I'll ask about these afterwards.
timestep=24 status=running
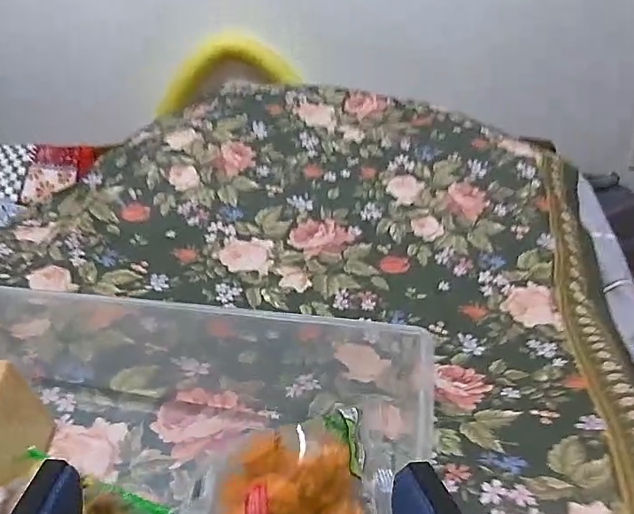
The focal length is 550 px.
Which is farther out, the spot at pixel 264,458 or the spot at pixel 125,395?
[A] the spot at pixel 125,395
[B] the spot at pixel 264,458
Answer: [A] the spot at pixel 125,395
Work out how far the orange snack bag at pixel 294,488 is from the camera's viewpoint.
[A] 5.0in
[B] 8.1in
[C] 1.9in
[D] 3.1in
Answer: [B] 8.1in
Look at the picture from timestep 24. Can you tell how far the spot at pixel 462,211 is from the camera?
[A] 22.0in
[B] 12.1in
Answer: [A] 22.0in
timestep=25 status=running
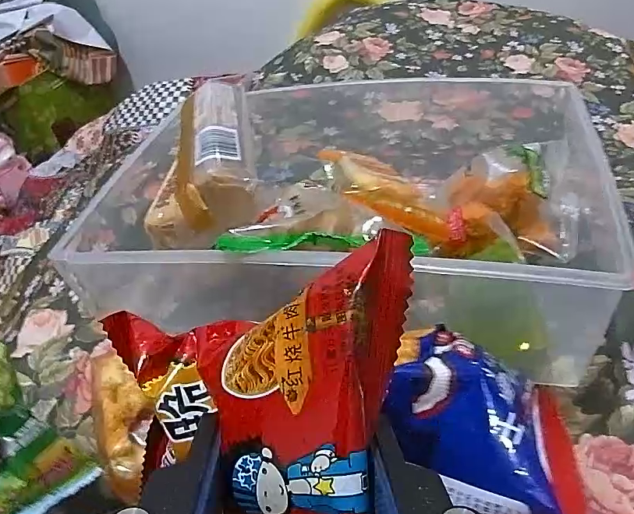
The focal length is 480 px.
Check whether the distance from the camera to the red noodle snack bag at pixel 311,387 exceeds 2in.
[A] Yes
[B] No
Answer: [A] Yes
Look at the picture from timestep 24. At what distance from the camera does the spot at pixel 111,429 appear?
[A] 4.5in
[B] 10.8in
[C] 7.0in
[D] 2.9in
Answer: [B] 10.8in
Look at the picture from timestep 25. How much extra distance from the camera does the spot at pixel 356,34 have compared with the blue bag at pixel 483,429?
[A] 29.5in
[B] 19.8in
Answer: [B] 19.8in
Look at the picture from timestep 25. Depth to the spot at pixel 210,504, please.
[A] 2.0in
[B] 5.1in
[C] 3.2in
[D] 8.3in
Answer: [C] 3.2in
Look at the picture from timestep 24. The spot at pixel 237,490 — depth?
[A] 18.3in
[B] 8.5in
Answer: [B] 8.5in
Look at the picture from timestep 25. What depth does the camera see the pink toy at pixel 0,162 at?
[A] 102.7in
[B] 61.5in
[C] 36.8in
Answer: [C] 36.8in
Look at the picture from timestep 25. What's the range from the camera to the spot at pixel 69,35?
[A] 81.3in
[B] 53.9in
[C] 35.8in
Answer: [B] 53.9in
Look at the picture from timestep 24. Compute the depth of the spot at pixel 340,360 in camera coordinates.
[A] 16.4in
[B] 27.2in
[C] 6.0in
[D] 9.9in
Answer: [D] 9.9in
